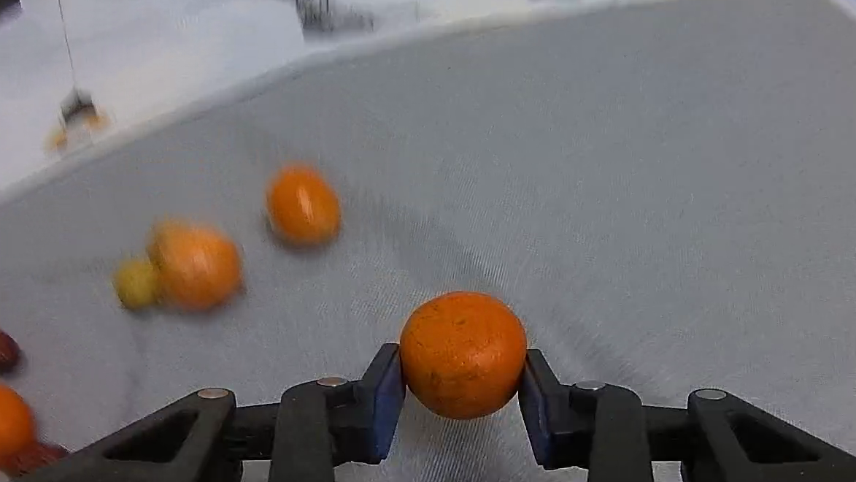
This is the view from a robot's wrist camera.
[request] Is the claim 'the yellow fruit @ (x=137, y=277) is nearer the camera than the large orange @ (x=461, y=347)' true?
[reply] No
[request] Is it false that the large orange @ (x=461, y=347) is closer to the camera than the yellow fruit @ (x=137, y=277)?
[reply] No
[request] To move the yellow fruit @ (x=137, y=277) away from the middle of the image, do I slide it right or left?
[reply] Left
[request] If the large orange @ (x=461, y=347) and the yellow fruit @ (x=137, y=277) traded places in a tray, with the large orange @ (x=461, y=347) moving to where the yellow fruit @ (x=137, y=277) is, which way in the image would the large orange @ (x=461, y=347) move, right or left?
[reply] Left
